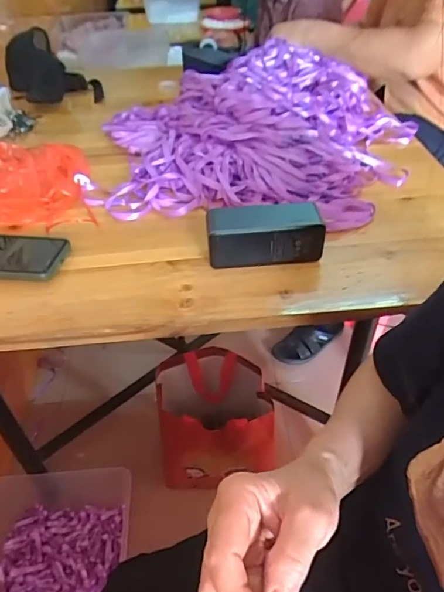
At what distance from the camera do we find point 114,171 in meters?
0.714

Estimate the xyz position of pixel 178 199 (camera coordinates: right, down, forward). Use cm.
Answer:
(-6.0, -13.5, 63.9)

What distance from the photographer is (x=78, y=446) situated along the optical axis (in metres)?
1.151

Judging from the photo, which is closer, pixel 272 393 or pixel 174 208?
pixel 174 208

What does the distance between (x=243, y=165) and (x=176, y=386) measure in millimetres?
583

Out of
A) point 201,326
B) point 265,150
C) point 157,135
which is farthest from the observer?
point 157,135

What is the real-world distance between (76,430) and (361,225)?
2.682 feet

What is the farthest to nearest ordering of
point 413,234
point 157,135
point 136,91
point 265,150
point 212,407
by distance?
point 212,407
point 136,91
point 157,135
point 265,150
point 413,234

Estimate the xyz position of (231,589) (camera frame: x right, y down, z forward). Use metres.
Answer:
(0.005, 0.157, 0.245)

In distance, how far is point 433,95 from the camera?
106.7 cm

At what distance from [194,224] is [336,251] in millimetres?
186

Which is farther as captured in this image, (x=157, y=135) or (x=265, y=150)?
(x=157, y=135)

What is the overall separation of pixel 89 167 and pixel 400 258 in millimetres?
472

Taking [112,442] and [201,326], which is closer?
[201,326]

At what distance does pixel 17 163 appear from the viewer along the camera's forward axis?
683mm

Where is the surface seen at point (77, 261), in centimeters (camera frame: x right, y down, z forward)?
(-17.4, -4.1, 54.8)

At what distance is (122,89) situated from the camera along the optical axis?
965 mm

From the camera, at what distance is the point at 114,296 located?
1.648 ft

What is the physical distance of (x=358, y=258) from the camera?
538 millimetres

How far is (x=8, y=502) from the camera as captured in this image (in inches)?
39.28

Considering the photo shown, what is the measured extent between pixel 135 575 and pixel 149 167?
57.0 cm

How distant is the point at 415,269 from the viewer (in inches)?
20.46

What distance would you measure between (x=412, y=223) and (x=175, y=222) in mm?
307
